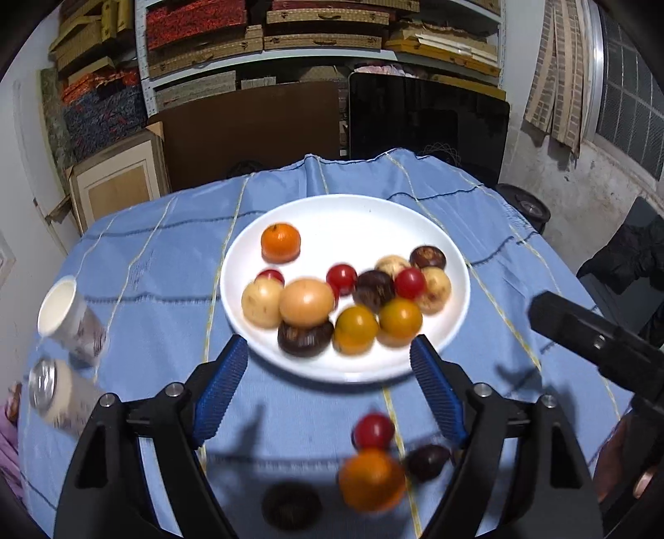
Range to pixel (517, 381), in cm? Roughly 17.8cm
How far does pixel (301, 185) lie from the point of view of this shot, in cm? Roughly 43.2cm
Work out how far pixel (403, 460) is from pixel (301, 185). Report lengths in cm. Roughly 42.3cm
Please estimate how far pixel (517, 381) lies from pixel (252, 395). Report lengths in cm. Roughly 24.4cm
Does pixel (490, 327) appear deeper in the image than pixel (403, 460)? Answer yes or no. Yes
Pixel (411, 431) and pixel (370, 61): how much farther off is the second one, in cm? Roughly 74.4cm
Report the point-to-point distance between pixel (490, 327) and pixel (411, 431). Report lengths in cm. Roughly 14.2cm
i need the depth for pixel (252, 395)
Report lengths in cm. Roughly 19.0cm
